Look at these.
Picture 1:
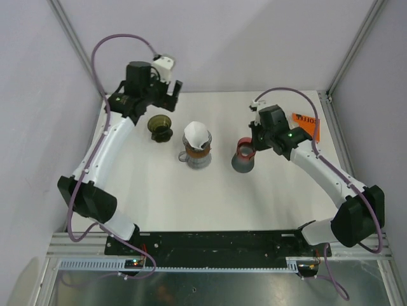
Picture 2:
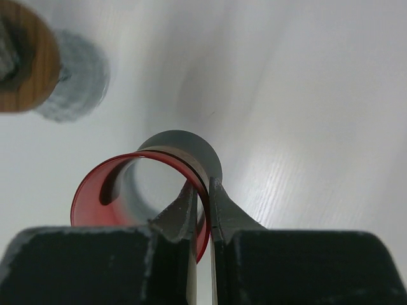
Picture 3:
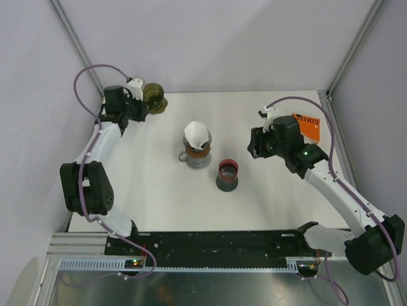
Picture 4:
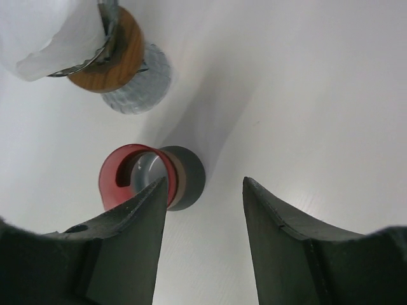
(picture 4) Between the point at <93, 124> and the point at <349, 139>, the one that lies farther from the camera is the point at <93, 124>.
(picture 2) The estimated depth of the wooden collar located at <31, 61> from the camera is 214 mm.
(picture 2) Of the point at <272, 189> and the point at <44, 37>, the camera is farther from the point at <272, 189>.
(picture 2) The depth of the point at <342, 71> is 288 mm.
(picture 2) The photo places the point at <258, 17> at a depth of 289 mm.
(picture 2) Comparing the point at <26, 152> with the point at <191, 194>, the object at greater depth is the point at <26, 152>.
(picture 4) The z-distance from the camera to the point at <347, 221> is 310 mm.
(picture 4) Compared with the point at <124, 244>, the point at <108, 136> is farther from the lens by 304 mm.
